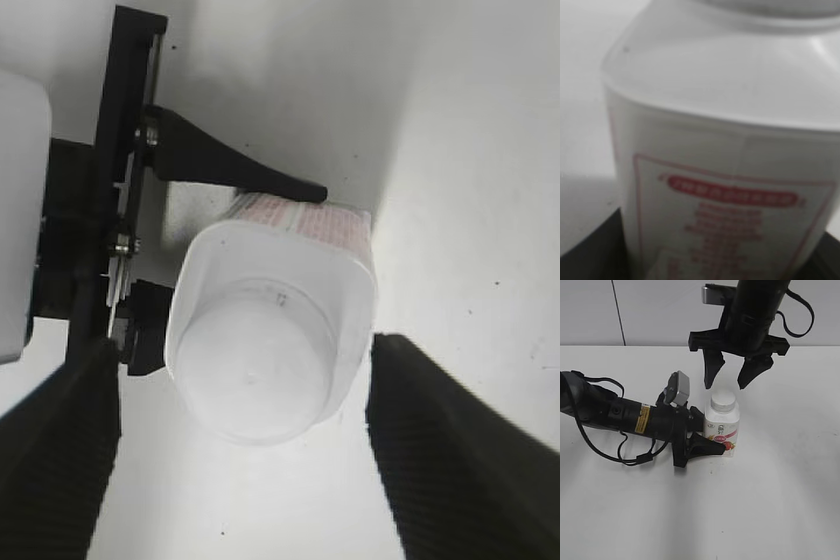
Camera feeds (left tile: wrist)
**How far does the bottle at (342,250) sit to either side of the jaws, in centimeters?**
right by 2.8 cm

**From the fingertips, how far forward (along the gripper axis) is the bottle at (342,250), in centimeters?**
4.4 cm

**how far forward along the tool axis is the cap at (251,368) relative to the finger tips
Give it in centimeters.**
1.2 cm

